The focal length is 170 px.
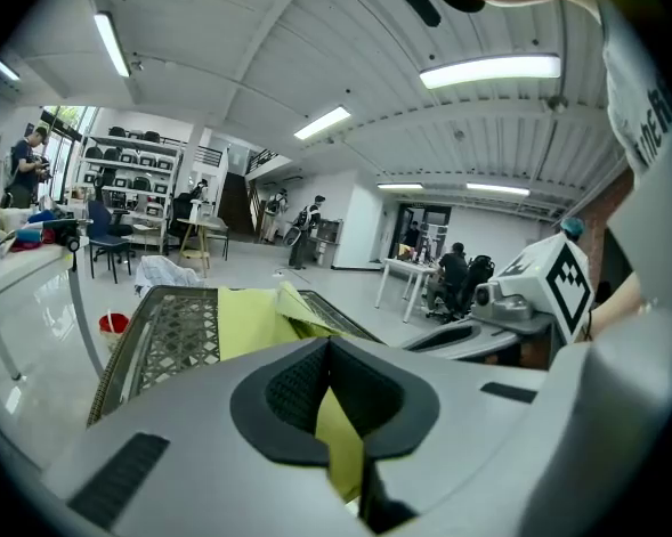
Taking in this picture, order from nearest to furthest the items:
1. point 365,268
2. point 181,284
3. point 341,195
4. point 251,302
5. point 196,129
point 251,302 < point 181,284 < point 196,129 < point 341,195 < point 365,268

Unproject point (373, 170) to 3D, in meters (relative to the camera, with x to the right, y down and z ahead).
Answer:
(1.007, -2.537, 4.013)

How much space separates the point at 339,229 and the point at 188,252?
10.901 feet

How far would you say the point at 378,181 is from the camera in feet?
14.476

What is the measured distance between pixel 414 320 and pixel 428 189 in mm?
3489

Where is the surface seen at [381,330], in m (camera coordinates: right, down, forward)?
(0.528, 0.715, 1.919)

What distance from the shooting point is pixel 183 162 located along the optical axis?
2212 millimetres

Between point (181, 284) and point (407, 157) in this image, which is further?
point (407, 157)

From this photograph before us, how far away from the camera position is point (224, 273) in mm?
2313

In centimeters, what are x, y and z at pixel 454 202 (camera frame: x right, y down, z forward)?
(324.6, -173.6, 396.8)

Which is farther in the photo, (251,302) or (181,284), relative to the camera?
(181,284)

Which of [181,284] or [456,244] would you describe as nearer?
[181,284]

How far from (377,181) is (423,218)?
1.785 metres

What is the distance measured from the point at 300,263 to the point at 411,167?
3.352 metres

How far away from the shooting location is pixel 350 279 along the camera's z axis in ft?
12.473

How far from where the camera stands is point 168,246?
7.782ft

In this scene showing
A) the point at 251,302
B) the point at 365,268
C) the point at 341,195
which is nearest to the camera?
the point at 251,302

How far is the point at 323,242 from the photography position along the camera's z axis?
4298mm

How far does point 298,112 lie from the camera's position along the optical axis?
7.100ft

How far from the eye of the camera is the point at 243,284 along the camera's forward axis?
2.157m

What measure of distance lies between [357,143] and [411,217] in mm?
2928

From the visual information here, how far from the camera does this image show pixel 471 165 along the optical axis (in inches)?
98.86

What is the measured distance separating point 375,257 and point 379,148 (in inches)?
129.11
